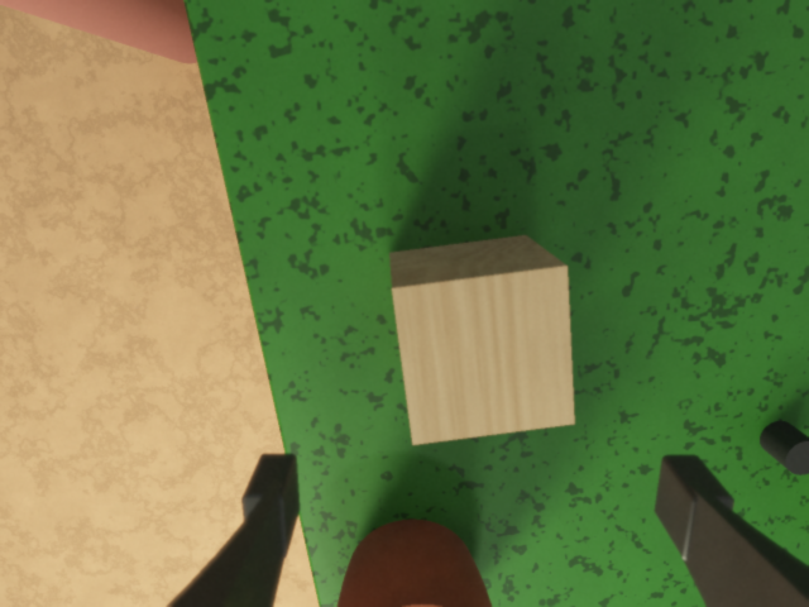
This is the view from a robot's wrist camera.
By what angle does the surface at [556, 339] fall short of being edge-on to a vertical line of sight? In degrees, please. 90 degrees
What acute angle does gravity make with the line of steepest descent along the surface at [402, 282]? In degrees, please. 2 degrees
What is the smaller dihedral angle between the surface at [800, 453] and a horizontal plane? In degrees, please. 0 degrees
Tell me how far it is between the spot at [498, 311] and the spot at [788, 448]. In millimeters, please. 173 millimetres
